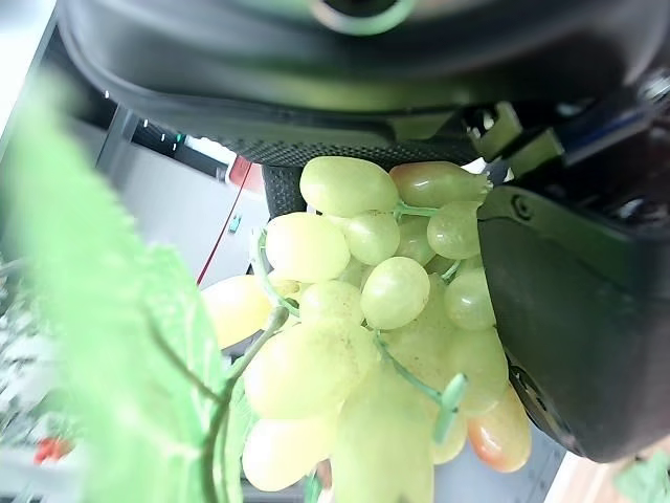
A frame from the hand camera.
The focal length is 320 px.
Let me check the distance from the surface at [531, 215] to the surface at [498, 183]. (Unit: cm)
About 1.0 cm, straight-line.

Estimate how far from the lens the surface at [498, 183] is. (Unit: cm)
It's 6.7 cm away.

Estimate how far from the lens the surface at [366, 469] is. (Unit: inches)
Looks like 2.8 in.

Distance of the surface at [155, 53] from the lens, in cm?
About 5.1 cm from the camera.

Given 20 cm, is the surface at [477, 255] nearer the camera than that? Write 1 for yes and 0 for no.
1

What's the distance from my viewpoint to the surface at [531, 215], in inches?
It's 2.4 in away.

